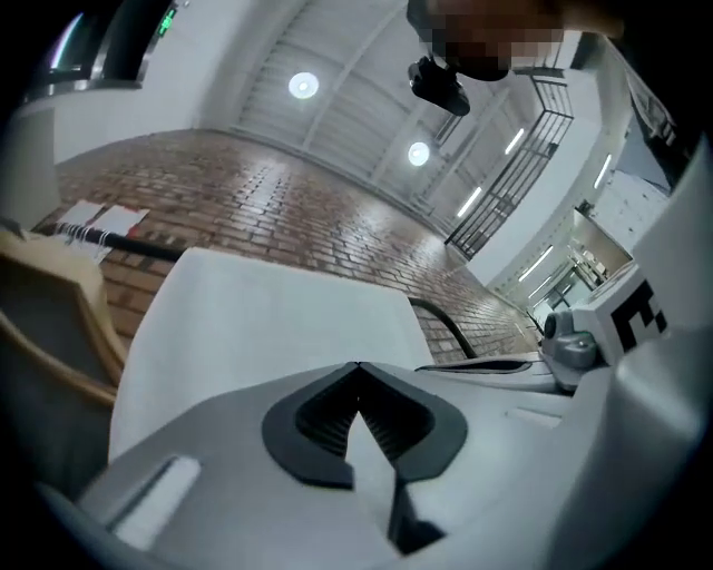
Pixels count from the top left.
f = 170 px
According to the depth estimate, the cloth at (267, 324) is 0.18 metres from the camera.
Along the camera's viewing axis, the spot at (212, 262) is 0.19 metres out.
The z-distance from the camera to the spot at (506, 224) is 2.60 metres.
